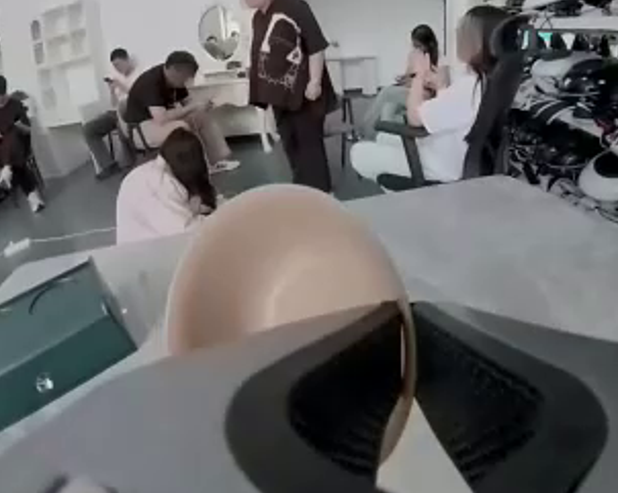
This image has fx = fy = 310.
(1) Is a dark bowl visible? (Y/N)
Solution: N.
(2) Along the viewing direction, how far away is the spot at 252,242?
Solution: 0.5 ft.
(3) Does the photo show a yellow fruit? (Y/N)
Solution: N.
(4) Find a bowl. Give the pixel, then the depth in feet.
Solution: 273,269, 0.5 ft
